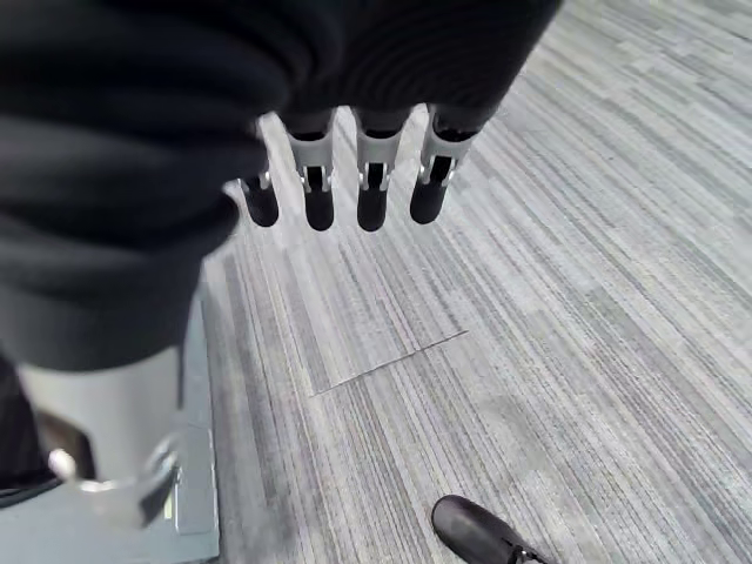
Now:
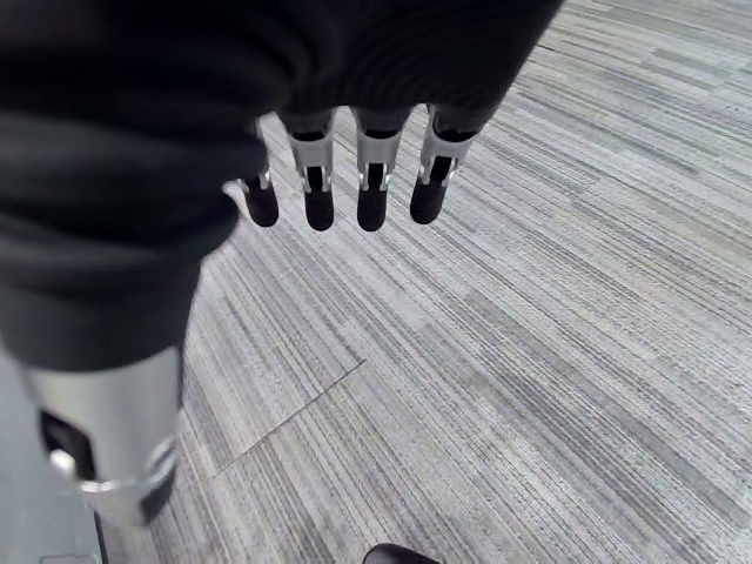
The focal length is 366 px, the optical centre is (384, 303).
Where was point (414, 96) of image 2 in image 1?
on the gripper
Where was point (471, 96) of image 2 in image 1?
on the gripper
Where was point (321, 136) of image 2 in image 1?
on the gripper
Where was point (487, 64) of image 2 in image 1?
on the gripper
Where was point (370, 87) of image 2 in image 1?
on the gripper
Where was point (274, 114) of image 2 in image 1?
on the gripper
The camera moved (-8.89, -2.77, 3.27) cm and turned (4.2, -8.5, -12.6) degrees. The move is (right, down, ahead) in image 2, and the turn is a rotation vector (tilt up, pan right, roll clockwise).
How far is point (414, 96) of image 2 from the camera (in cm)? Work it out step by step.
Match in image 1: it moves with the camera, so can't triangulate
Depth by eye ~ 7.6 cm
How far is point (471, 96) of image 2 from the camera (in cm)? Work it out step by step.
Match in image 1: it moves with the camera, so can't triangulate
Depth by eye ~ 6.5 cm
